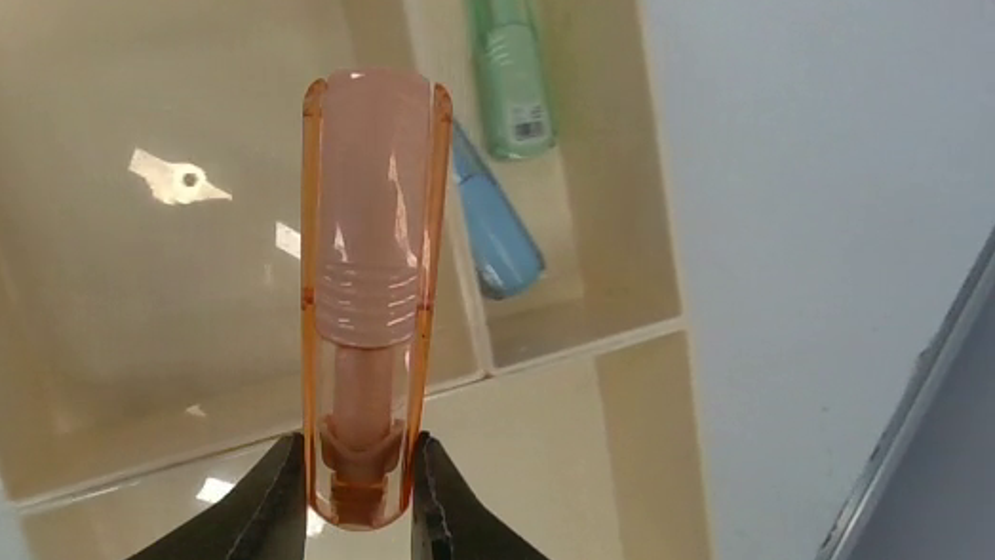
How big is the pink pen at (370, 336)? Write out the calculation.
True size ≈ 8.3 cm
Edge pixels: (365, 529), (379, 72)
Size in the image = √((379 − 365)² + (529 − 72)²) = 457 px
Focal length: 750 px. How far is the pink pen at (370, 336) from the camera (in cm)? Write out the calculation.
Distance = focal length × true size ÷ size in the image = 750 × 8.3 ÷ 457 = 13.6 cm
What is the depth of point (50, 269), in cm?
26.5
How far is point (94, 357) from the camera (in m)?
0.273
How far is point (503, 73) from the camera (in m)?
0.280
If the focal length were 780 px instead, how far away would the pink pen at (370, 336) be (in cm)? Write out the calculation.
Distance = focal length × true size ÷ size in the image = 780 × 8.3 ÷ 457 = 14.2 cm
